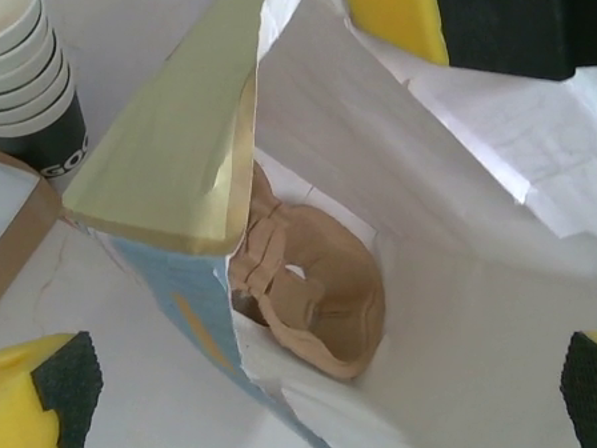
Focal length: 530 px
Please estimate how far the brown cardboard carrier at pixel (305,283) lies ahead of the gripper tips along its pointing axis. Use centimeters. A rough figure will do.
27 centimeters
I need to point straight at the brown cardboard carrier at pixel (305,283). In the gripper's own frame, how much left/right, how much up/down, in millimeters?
Left 15 millimeters; down 201 millimeters
